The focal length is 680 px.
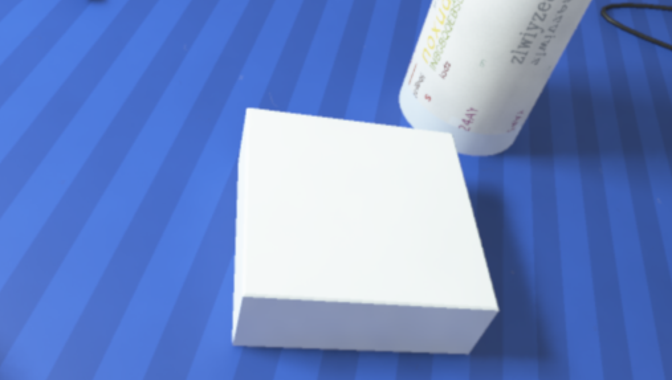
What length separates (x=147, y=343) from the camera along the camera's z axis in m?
0.238

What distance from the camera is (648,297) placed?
0.995 ft

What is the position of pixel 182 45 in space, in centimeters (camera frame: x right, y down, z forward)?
(-7.8, -7.3, 35.4)

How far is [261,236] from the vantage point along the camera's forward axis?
238 millimetres

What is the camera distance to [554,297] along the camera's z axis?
291 mm

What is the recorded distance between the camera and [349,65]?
1.228 feet

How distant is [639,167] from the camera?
1.212ft

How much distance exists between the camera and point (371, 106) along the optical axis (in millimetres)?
354

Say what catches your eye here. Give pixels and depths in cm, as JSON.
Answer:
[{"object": "bottle", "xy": [510, 7], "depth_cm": 28.5}, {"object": "box", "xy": [355, 238], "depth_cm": 24.7}]

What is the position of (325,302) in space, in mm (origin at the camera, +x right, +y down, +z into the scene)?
(-3, 38, 227)

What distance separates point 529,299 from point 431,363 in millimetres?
60

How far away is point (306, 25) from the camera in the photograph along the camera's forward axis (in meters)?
0.391
